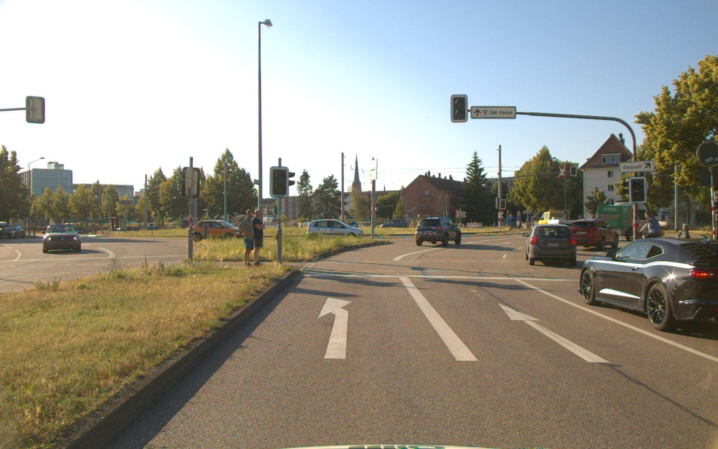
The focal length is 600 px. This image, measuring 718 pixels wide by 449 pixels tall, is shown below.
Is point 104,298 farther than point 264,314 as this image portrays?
Yes

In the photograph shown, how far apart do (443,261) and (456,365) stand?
16319 millimetres

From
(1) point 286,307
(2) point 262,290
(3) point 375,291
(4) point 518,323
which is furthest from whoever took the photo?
(3) point 375,291

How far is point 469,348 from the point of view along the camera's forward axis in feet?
24.2

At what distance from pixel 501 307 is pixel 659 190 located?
234 feet

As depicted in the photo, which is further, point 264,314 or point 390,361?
point 264,314

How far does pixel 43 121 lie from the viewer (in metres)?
23.4

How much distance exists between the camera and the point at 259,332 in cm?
817

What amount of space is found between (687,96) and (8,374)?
36.3 meters

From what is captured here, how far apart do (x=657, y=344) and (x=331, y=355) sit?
4341 millimetres

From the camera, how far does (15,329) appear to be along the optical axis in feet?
24.5

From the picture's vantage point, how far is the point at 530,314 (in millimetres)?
10216

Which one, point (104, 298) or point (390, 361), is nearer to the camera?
point (390, 361)

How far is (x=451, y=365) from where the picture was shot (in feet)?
21.5

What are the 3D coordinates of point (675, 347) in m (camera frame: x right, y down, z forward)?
(3.96, 1.54, 7.70)

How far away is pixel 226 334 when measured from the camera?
776 cm

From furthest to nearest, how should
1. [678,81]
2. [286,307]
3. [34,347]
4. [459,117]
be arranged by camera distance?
1. [678,81]
2. [459,117]
3. [286,307]
4. [34,347]

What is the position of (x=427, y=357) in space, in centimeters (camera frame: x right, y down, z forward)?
(73, 149, 693)

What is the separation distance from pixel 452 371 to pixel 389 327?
2.64m

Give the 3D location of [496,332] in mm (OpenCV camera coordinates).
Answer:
(1863, 1501, 8558)

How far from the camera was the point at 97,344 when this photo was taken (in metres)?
6.37

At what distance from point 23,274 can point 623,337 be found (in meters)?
17.8

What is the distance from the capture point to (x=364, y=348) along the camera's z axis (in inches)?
288
